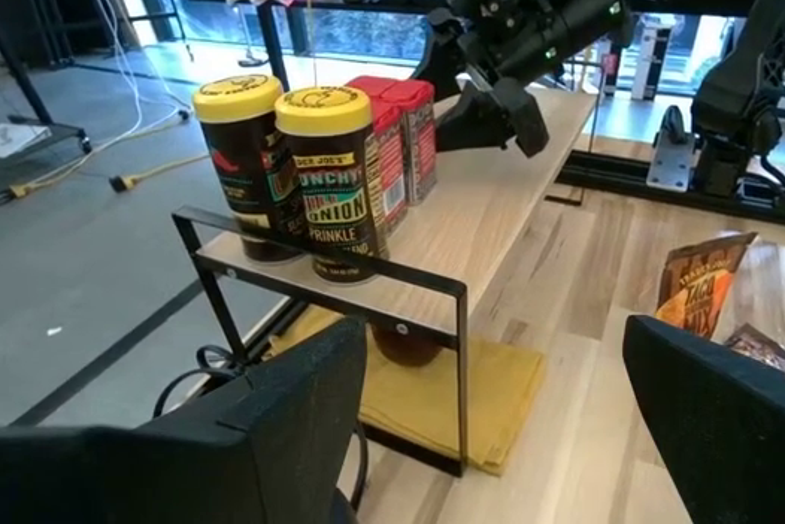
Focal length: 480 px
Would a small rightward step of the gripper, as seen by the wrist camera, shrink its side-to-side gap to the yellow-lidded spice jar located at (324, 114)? no
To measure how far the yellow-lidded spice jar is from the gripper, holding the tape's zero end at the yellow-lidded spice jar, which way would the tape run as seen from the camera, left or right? right
